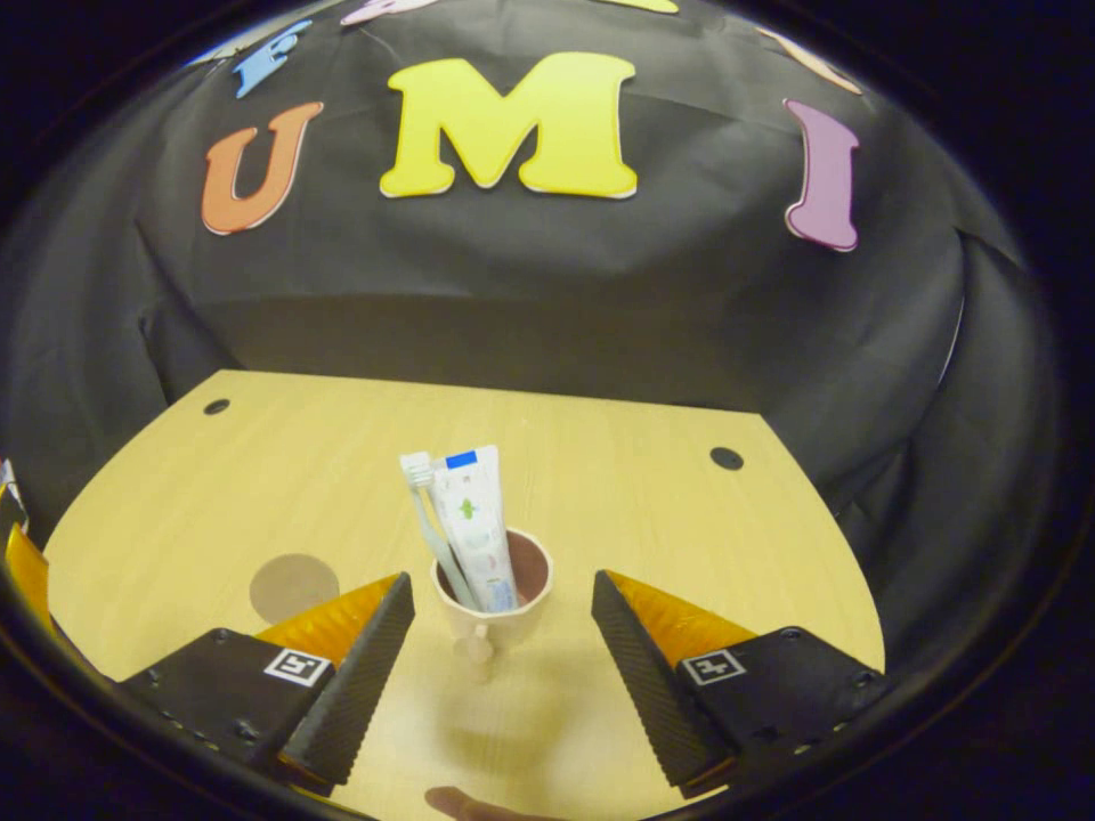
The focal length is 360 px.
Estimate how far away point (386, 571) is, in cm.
30.6
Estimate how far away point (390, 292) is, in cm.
49.2
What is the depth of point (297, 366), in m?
0.602
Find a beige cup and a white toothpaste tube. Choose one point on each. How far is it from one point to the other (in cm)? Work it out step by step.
Beige cup: at (487, 631), depth ~ 19.6 cm
White toothpaste tube: at (462, 520), depth ~ 20.2 cm
Offset in the image plane ~ 8.7 cm
Depth offset = 20.2 - 19.6 = 0.6 cm
Total distance = sqrt(offset in the image plane**2 + depth offset**2) = sqrt(8.7**2 + 0.6**2) = 8.7 cm
